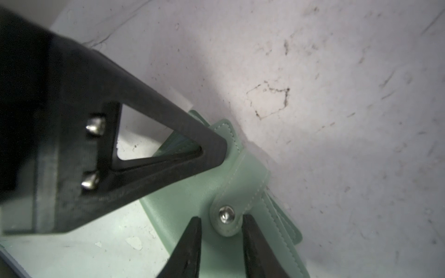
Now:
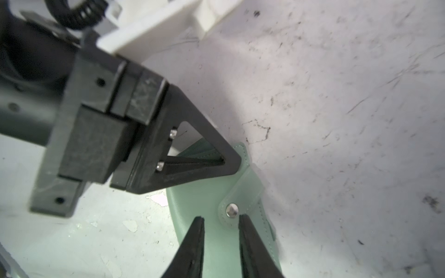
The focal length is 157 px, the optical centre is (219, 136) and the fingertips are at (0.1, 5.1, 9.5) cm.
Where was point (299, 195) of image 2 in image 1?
[350, 181]
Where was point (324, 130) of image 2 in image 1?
[381, 71]
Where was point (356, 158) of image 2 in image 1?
out of view
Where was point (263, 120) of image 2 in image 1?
[277, 80]
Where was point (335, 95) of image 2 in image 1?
[395, 8]
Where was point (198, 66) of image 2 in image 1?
[174, 27]
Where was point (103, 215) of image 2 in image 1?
[104, 234]
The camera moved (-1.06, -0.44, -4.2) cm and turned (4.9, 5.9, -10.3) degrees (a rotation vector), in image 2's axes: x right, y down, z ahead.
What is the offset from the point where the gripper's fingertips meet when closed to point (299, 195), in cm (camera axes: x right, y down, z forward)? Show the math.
Same point in image 1: (350, 181)
Lens distortion: small
With the camera's turn undone = (350, 181) rotated by (-4.9, -5.9, 10.3) degrees = (318, 213)
Shift in x = 318 − 299 = 19 px
Pixels from centre = 318 − 219 = 99 px
Depth = (focal length × move right − pixels from centre × move ahead) ÷ shift = (157 × (-1.06) − 99 × (-4.2)) ÷ 19 = (-166.42 − (-415.8)) ÷ 19 = 249.38 ÷ 19 = 13.1 cm
Right of the camera ≈ 6.7 cm
Down from the camera ≈ 4.7 cm
From the fingertips = (right, down, depth) − fingertips = (6.7, 4.7, 13.1) − (0.1, 5.1, 9.5) = (6.6, -0.4, 3.6) cm
Would closing now pinch that exact spot? no
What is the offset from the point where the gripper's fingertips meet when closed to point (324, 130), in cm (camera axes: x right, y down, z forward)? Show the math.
Same point in image 1: (381, 71)
Lens distortion: small
With the camera's turn undone = (381, 71) rotated by (-4.9, -5.9, 10.3) degrees = (354, 116)
Shift in x = 354 − 324 = 30 px
Pixels from centre = 354 − 219 = 135 px
Depth = (focal length × move right − pixels from centre × move ahead) ÷ shift = (157 × (-1.06) − 135 × (-4.2)) ÷ 30 = (-166.42 − (-567)) ÷ 30 = 400.58 ÷ 30 = 13.4 cm
Right of the camera = (x − centre x) × depth ÷ focal length = (324 − 219) × 13.4 ÷ 157 = 9.0 cm
Down from the camera = (y − centre y) × depth ÷ focal length = (130 − 136) × 13.4 ÷ 157 = -0.5 cm
From the fingertips = (right, down, depth) − fingertips = (9.0, -0.5, 13.4) − (0.1, 5.1, 9.5) = (8.9, -5.6, 3.9) cm
Would closing now pinch that exact spot? no
